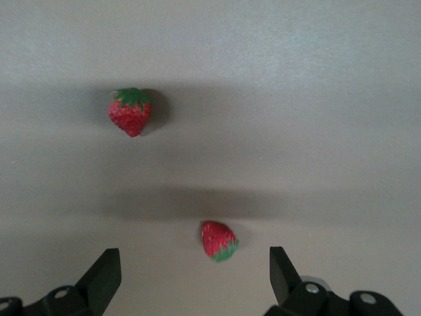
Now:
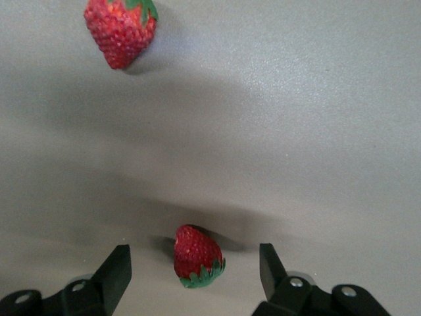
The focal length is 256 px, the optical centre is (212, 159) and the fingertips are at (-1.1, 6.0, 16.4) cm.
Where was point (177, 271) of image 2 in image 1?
[206, 251]
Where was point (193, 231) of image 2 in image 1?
[212, 225]
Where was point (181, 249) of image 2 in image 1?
[206, 238]
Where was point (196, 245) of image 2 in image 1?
[215, 234]
